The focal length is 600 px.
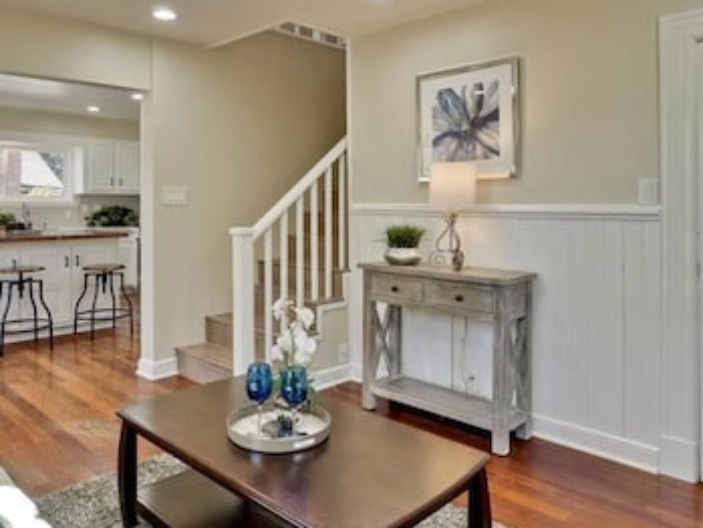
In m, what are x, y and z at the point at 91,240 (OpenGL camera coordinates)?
(-2.51, 0.23, -5.69)

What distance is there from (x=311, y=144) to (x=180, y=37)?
1.50 meters

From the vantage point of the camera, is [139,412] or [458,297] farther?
[458,297]

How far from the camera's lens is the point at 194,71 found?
424cm

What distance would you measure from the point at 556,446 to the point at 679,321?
878mm

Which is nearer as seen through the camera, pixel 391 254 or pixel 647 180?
pixel 647 180

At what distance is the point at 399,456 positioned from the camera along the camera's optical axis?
185cm

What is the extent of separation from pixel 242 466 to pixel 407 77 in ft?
8.68

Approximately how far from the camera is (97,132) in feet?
24.8

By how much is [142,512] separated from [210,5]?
8.56ft

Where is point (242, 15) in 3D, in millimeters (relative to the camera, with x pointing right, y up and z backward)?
(-661, 1505, -3497)

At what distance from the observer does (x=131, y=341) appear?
17.1 feet

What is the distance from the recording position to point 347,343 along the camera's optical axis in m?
4.22

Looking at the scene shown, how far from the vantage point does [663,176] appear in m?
2.74

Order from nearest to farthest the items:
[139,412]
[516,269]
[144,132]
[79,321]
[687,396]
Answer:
[139,412], [687,396], [516,269], [144,132], [79,321]

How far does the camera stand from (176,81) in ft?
13.6

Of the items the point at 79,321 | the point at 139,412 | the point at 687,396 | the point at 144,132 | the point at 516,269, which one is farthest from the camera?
the point at 79,321

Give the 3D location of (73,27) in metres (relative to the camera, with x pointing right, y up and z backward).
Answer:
(-1.73, 1.48, -3.56)

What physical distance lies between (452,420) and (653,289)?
49.3 inches

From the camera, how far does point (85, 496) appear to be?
2.48m

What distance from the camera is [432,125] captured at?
3541 mm

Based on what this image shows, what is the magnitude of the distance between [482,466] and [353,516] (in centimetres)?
46

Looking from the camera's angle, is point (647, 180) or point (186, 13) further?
point (186, 13)
